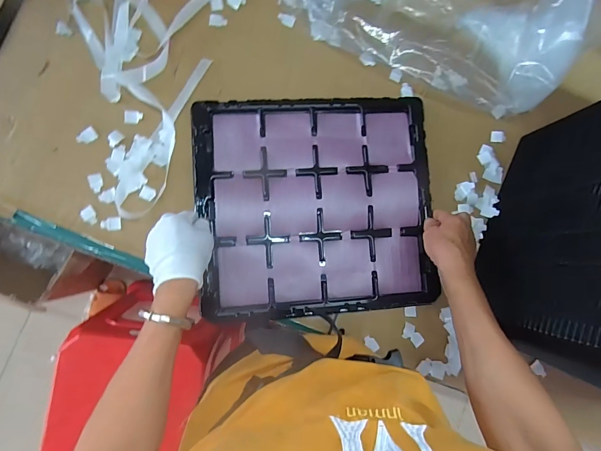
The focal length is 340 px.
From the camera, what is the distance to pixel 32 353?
1.247 meters

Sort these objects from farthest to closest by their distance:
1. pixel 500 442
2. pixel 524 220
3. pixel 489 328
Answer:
pixel 524 220, pixel 489 328, pixel 500 442

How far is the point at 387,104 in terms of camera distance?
1.755ft

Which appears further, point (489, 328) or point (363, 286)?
point (363, 286)

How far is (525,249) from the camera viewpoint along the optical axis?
0.445 m

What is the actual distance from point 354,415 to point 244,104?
0.437 metres

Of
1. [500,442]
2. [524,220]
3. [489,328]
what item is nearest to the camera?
[500,442]

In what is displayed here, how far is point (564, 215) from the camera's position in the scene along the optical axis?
1.322 ft

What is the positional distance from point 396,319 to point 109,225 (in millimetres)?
456

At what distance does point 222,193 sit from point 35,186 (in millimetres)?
265

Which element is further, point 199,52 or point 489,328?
point 199,52

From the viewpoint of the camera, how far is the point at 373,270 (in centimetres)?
53.3

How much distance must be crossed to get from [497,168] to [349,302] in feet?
1.063

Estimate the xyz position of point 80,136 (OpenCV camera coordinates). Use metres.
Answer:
(-0.318, -0.128, 0.493)

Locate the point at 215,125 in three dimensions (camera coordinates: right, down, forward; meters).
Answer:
(-0.128, -0.151, 0.515)

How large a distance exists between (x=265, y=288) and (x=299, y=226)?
0.107m

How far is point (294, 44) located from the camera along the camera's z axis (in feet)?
1.765

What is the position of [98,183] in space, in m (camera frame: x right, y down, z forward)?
(-0.296, -0.062, 0.500)

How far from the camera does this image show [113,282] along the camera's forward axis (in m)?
1.235

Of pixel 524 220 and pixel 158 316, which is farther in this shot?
pixel 524 220

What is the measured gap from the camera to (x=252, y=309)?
0.502 meters

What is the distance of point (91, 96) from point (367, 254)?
47.5 cm

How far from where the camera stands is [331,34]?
53.0 cm
